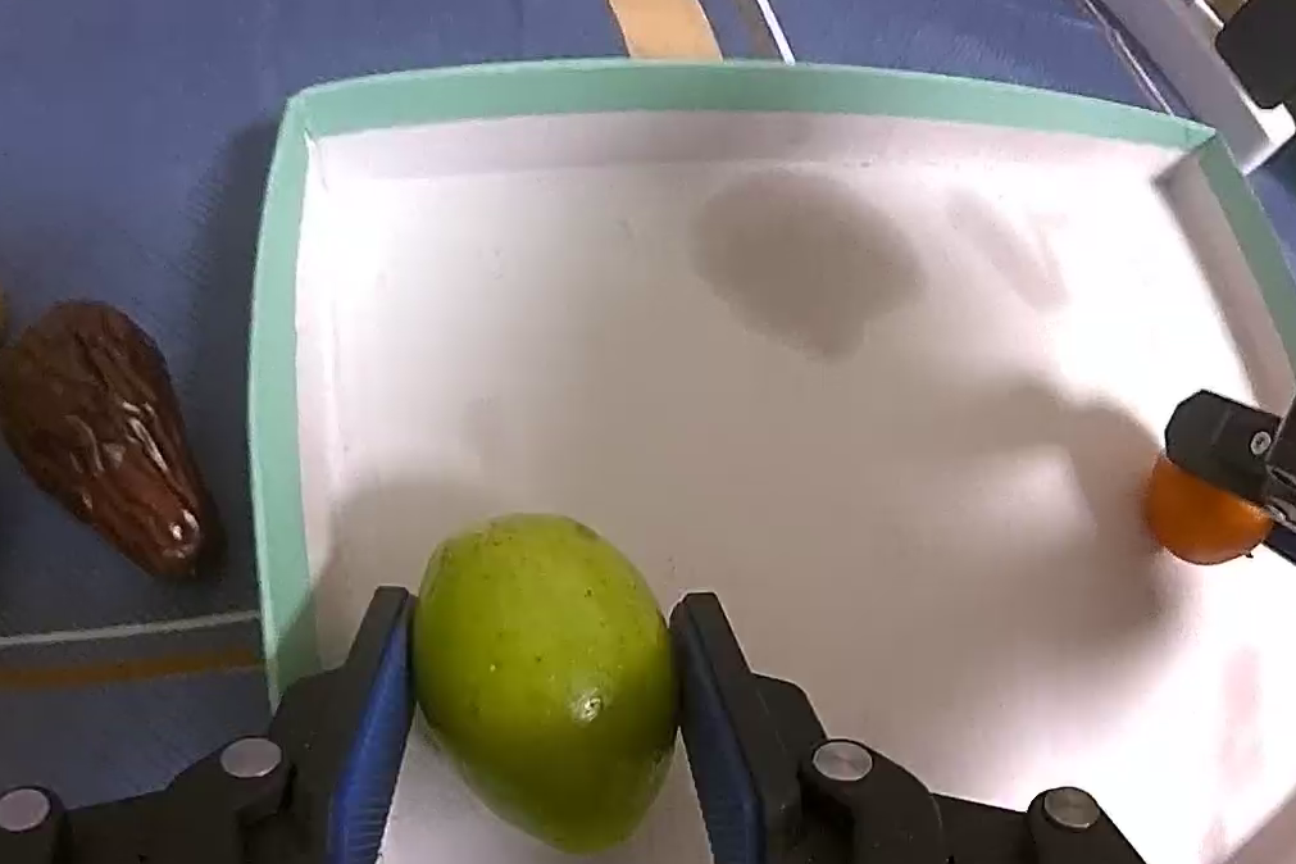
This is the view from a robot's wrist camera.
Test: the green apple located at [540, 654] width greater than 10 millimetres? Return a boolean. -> True
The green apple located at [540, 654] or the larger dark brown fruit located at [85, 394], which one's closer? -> The green apple.
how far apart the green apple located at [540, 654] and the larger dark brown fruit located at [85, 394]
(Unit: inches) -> 3.5 inches.
